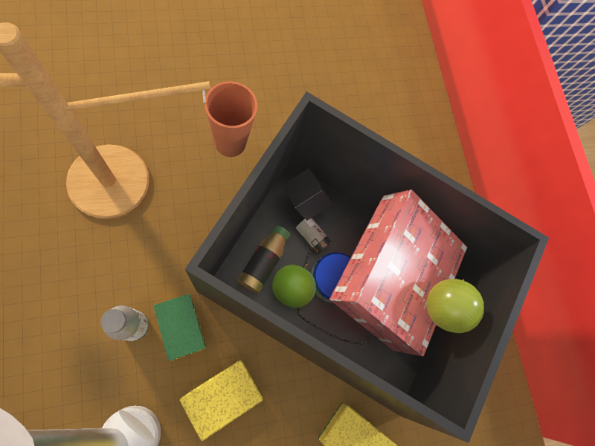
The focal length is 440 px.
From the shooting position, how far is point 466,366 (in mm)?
610

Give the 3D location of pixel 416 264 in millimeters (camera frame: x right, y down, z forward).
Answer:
(172, 61, 643)

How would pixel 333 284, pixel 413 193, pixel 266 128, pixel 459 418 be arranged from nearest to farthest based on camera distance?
pixel 459 418 → pixel 413 193 → pixel 333 284 → pixel 266 128

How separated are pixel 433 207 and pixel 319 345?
0.301 m

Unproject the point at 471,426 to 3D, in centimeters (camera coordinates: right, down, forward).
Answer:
(21.1, 24.6, 53.6)

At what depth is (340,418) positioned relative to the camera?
687 millimetres

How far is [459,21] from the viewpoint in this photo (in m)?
0.981

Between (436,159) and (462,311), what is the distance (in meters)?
0.391

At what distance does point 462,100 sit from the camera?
1002mm

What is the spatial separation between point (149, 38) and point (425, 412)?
805mm

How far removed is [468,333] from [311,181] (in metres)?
0.336

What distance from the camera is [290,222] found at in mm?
799

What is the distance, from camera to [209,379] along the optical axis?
699 mm

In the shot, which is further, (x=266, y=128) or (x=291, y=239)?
(x=266, y=128)

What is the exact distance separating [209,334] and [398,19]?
2.502ft

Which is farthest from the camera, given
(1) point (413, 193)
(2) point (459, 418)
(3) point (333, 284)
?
(3) point (333, 284)

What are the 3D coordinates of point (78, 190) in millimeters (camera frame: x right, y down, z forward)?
(-369, -55, 746)

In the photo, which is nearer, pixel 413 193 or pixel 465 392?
pixel 465 392

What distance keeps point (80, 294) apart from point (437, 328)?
60.1 centimetres

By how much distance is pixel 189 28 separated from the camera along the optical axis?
34.62 inches

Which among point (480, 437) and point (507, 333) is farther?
point (480, 437)

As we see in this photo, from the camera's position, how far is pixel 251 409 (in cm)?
70.7

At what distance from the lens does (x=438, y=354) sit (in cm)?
71.1
